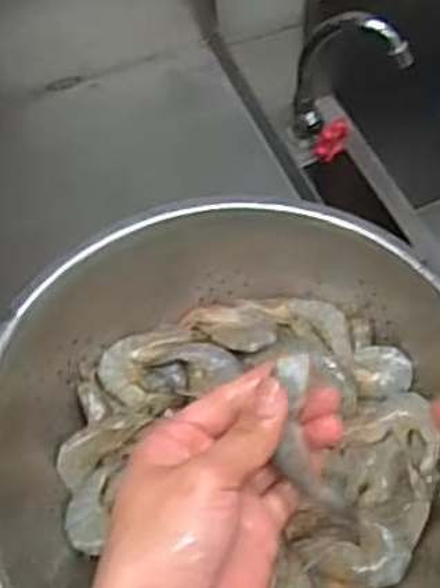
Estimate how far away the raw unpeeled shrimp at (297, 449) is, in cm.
41.7
